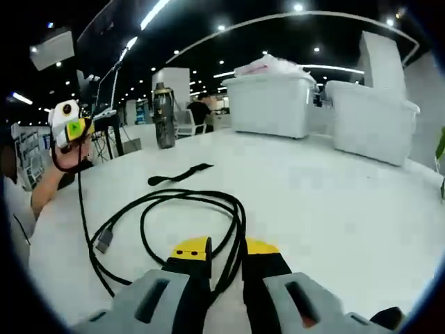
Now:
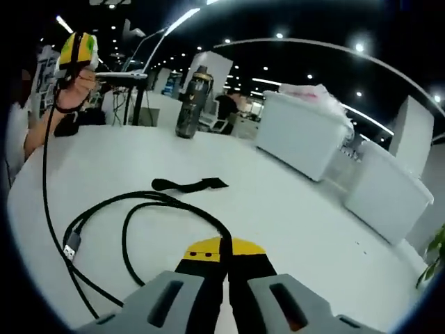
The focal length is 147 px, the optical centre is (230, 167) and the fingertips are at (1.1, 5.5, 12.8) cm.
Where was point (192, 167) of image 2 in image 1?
[181, 165]
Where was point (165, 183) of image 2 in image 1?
[158, 178]
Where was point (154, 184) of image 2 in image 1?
[150, 182]
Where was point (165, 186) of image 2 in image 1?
[159, 180]
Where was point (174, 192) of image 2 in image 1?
[169, 183]
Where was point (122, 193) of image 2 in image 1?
[131, 202]
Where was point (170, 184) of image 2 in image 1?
[163, 178]
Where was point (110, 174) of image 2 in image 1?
[116, 194]
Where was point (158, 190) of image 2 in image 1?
[155, 185]
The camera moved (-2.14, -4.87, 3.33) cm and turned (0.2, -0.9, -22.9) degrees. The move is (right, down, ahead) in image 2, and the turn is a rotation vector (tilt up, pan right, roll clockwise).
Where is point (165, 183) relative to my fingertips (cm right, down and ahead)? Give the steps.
Match in image 1: (158, 178)
Lens distortion: small
Corrected for the turn = (158, 178) rotated by (-0.2, 0.9, 22.9) degrees = (162, 150)
Parallax in y = 150 - 183 = -33 px
Pixels from centre = 150 - 167 = -17 px
Depth = (focal length * move down - pixels from centre * move ahead) / parallax = (147 * (-4.87) - (-17) * 3.33) / (-33) = (-715.89 - (-56.61)) / (-33) = -659.28 / (-33) = 20.0 cm
Right of the camera ~ -9.5 cm
Down from the camera ~ 2.3 cm
Offset = (right, down, depth) - fingertips = (-9.5, 2.3, 20.0) - (1.1, 5.5, 12.8) = (-10.6, -3.2, 7.2) cm
Between the fingers? no
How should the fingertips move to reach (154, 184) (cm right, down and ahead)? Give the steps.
Match in image 1: (150, 182)
Lens distortion: too large to triangulate
Depth by eye ~ 18.9 cm
Right of the camera ~ -10.7 cm
Down from the camera ~ 2.4 cm
Offset = (right, down, depth) - fingertips = (-10.7, 2.4, 18.9) - (1.1, 5.5, 12.8) = (-11.8, -3.1, 6.1) cm
Between the fingers? no
